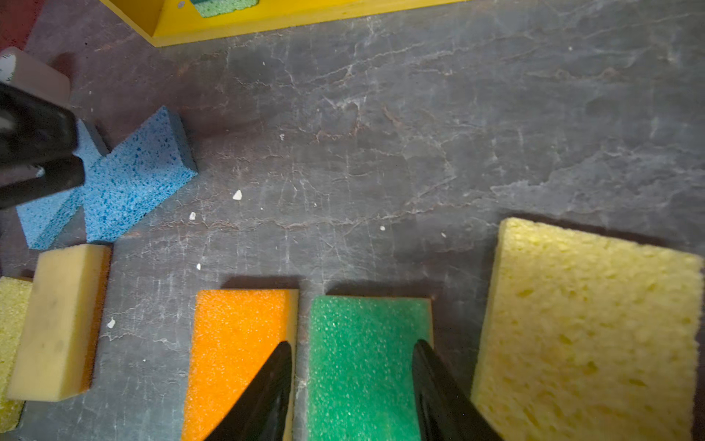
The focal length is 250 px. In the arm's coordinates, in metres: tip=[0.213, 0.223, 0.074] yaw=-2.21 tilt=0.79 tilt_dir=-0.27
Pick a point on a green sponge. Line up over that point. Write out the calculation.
Green sponge: at (365, 334)
Spot straight below the gripper: (372, 333)
Gap right in the image ≈ -0.004 m
Gap up in the image ≈ -0.002 m
Image right, in the arm's axes = (cos(yaw), sin(yaw)) = (cos(-2.21), sin(-2.21)) = (-0.597, -0.803)
Image up, in the arm's axes = (-sin(yaw), cos(yaw)) = (0.803, -0.597)
Move = gap right × image right + gap up × image up = -0.004 × (-0.597, -0.803) + (-0.002) × (0.803, -0.597) = (0.001, 0.004) m
Goal = tip + move = (0.213, 0.223) + (0.001, 0.004) = (0.214, 0.227) m
Distance to move = √(0.001² + 0.004²) = 0.004 m
Lined up to begin with (within 0.02 m)? 0.004 < 0.02, so yes
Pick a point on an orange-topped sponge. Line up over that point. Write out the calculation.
Orange-topped sponge: at (243, 322)
Spot straight below the gripper: (372, 333)
Gap right in the image ≈ -0.084 m
Gap up in the image ≈ 0.002 m
Image right, in the arm's axes = (cos(yaw), sin(yaw)) = (cos(-2.21), sin(-2.21)) = (-0.597, -0.803)
Image up, in the arm's axes = (-sin(yaw), cos(yaw)) = (0.803, -0.597)
Move = gap right × image right + gap up × image up = -0.084 × (-0.597, -0.803) + 0.002 × (0.803, -0.597) = (0.052, 0.066) m
Goal = tip + move = (0.213, 0.223) + (0.052, 0.066) = (0.265, 0.289) m
Distance to move = √(0.052² + 0.066²) = 0.084 m
Lined up to begin with (within 0.02 m)? 0.084 ≥ 0.02, so no
